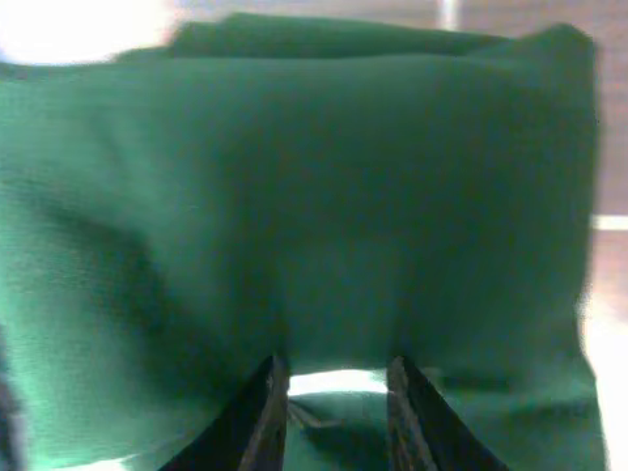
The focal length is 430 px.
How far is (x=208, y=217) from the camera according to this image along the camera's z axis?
111 mm

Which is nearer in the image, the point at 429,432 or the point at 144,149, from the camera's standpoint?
the point at 429,432

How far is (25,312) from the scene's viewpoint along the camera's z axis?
109 mm

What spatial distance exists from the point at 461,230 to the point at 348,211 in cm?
3.0

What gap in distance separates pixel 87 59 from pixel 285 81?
62 mm

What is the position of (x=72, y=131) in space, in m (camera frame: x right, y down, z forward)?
(-0.062, -0.027, 0.112)

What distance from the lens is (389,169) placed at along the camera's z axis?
0.353ft

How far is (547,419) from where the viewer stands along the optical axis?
11.2 centimetres

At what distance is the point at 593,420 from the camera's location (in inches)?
4.48

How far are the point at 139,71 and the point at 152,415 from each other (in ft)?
0.289

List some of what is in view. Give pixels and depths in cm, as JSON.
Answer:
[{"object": "green garment", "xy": [317, 196], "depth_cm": 11.0}]

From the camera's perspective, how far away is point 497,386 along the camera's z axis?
0.110m

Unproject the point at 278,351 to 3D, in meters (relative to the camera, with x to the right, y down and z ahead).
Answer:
(-0.010, 0.031, 0.115)

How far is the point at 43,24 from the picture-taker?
0.126m

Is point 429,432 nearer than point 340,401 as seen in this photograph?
Yes

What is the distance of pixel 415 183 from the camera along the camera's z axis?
0.353 ft

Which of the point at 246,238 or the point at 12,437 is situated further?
the point at 12,437

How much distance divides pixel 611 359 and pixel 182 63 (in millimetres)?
149
